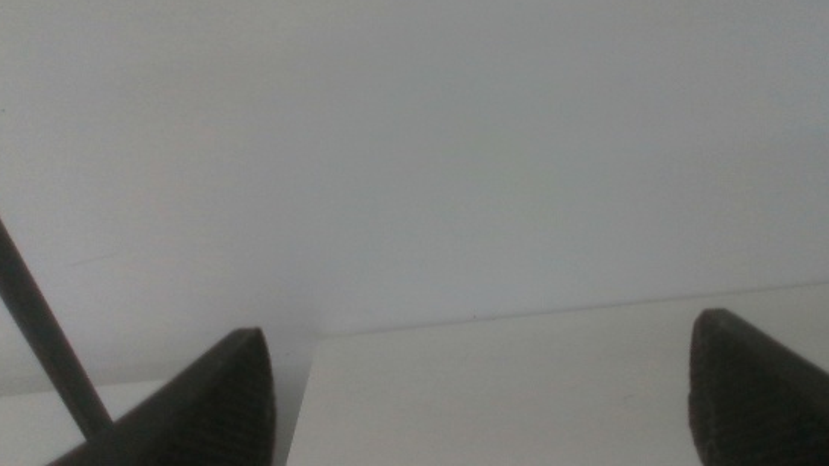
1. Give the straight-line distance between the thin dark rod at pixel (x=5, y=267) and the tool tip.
34.4 centimetres
